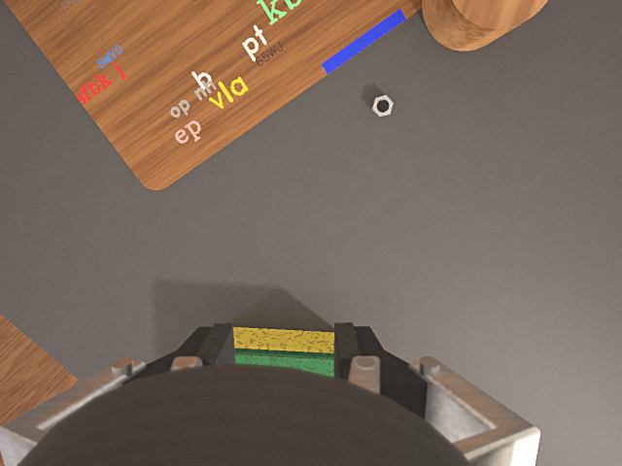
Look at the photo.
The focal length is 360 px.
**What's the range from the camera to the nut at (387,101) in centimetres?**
18.6 cm

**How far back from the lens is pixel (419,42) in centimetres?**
18.4 cm

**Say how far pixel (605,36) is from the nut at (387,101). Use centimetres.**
11.4 cm

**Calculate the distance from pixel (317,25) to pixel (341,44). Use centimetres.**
1.5 cm

